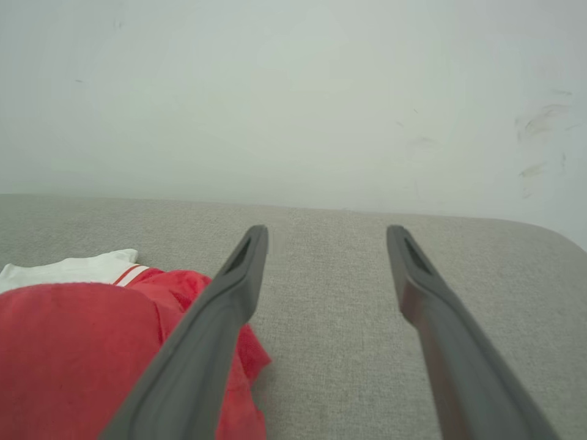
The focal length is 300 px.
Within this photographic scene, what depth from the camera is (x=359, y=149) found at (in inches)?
22.18

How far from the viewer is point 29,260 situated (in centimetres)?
36.4

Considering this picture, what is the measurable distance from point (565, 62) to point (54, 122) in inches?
37.76

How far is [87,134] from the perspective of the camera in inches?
25.29

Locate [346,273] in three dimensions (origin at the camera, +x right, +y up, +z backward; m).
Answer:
(0.057, -0.058, -0.322)

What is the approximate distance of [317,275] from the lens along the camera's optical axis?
1.049 ft

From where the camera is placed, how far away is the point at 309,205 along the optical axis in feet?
2.111

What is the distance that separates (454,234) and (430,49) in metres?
0.307

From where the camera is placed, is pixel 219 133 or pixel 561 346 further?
pixel 219 133

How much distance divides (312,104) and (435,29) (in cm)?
23.0

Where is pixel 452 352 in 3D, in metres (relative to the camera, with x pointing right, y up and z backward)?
(0.035, -0.029, -0.062)

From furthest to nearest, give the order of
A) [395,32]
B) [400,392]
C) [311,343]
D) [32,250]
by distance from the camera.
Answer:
[395,32] → [32,250] → [311,343] → [400,392]

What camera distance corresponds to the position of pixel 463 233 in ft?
1.287

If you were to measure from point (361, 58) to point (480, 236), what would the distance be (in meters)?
0.341

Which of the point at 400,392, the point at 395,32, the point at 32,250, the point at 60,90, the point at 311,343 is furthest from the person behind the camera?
the point at 60,90

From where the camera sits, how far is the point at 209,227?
41.4cm

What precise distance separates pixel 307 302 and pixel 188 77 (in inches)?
18.49

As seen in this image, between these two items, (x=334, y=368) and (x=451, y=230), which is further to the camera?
(x=451, y=230)

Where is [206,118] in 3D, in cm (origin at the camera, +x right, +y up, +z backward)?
(-16.5, 19.3, -58.3)

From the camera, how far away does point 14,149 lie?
694mm

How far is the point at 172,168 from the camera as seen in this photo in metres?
0.652

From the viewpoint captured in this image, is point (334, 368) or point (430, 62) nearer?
point (334, 368)

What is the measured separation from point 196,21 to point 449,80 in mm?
434
